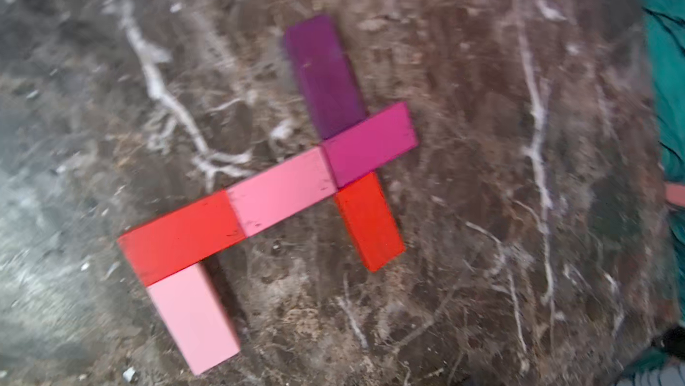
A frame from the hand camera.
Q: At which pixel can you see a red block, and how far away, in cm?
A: <367, 220>, 21.8 cm
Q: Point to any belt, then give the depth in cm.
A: No belt visible
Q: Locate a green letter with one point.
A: Not in frame
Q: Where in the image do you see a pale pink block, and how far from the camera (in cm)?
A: <194, 318>, 19.4 cm
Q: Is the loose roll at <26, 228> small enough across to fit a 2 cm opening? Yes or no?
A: Loose roll not found
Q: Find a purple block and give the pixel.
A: <323, 74>
